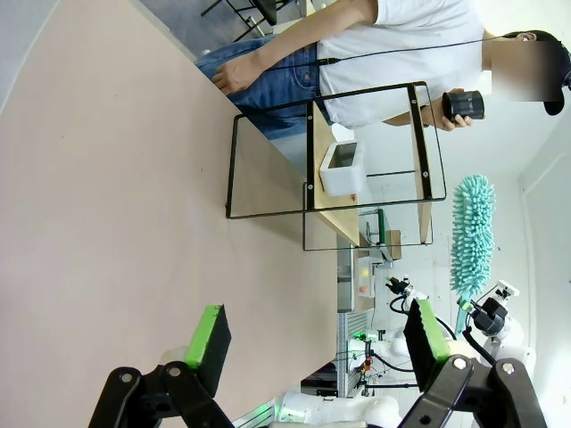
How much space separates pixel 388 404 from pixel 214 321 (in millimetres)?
1005

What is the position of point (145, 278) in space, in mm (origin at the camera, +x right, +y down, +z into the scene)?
(-172, 74, 368)

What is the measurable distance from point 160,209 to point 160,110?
0.14 meters

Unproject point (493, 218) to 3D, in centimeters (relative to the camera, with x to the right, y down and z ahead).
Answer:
(235.7, -1.0, 313.3)

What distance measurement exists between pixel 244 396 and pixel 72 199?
0.47m

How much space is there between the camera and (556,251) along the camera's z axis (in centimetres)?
228.6

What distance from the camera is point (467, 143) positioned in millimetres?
2639

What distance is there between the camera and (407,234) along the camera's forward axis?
3267 millimetres

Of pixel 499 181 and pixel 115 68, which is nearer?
pixel 115 68

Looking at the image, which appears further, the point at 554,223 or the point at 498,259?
the point at 498,259

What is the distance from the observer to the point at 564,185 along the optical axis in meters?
2.10

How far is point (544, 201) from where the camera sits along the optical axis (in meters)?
2.52

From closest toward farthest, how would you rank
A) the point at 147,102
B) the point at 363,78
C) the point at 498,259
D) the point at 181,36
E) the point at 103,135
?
the point at 103,135 < the point at 147,102 < the point at 363,78 < the point at 181,36 < the point at 498,259

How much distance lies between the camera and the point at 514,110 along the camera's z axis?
2058 mm

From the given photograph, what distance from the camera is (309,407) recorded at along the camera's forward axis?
37.16 inches

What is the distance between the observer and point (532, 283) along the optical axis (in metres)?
2.74

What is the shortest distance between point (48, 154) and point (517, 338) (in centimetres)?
111.4
